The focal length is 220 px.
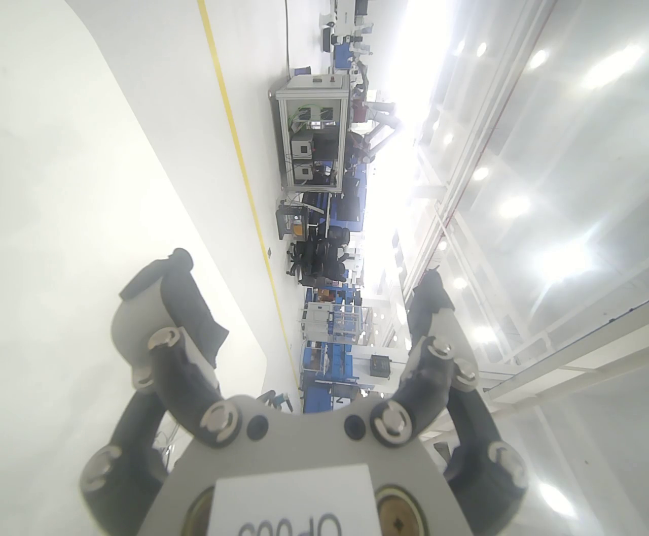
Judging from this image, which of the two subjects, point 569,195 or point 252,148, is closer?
point 252,148

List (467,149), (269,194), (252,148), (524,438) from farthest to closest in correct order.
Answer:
(467,149)
(524,438)
(269,194)
(252,148)

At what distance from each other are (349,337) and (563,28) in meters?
7.103

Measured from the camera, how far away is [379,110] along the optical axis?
126.19 inches

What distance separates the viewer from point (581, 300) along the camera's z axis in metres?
3.267

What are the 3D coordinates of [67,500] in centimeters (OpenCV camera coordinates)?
(-24.4, 23.3, 22.5)

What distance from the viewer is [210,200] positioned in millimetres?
1610

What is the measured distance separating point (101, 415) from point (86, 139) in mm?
298

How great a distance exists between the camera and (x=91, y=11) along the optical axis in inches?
31.78

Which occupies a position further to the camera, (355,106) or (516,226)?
(516,226)

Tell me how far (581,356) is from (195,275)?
4976mm

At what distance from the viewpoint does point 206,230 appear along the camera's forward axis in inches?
62.60

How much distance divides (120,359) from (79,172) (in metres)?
0.213

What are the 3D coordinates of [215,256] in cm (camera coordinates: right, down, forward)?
(-74.2, -7.4, 173.0)

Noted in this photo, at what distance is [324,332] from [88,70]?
643.7 centimetres

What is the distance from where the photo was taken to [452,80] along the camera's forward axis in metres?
5.138

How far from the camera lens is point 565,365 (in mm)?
3361

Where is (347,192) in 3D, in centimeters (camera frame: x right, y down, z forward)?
(58.4, -121.9, 371.8)

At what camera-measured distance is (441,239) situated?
6.156m

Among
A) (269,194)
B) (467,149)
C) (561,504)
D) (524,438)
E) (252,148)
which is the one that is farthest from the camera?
(467,149)

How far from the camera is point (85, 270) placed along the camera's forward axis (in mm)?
233

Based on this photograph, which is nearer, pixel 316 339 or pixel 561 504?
pixel 561 504

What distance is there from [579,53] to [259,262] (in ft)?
18.417
